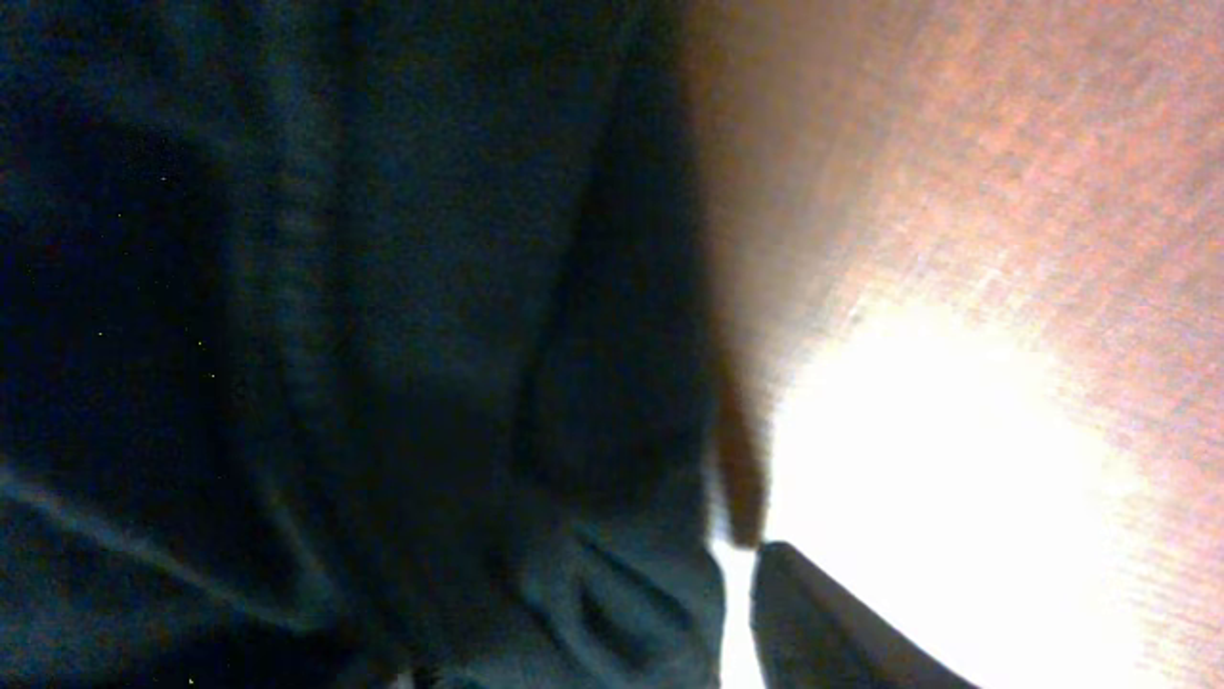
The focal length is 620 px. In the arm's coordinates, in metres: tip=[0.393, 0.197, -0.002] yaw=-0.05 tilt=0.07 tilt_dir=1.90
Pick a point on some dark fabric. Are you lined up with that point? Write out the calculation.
Dark fabric: at (354, 391)
Going straight down, the gripper lands at: (605, 570)
Error right in the picture ≈ -0.036 m
Error up in the picture ≈ 0.029 m
Picture right, in the arm's axes = (cos(yaw), sin(yaw)) = (cos(-0.05), sin(-0.05)) = (0.999, -0.050)
Picture up, in the arm's axes = (-sin(yaw), cos(yaw)) = (0.050, 0.999)
Move = error right × picture right + error up × picture up = -0.036 × (0.999, -0.050) + 0.029 × (0.050, 0.999) = (-0.035, 0.031) m
Target = tip + move = (0.393, 0.197) + (-0.035, 0.031) = (0.358, 0.228) m
Distance to move = √((-0.035)² + 0.031²) = 0.047 m
Lined up (within 0.02 m)? 0.047 ≥ 0.02, so no
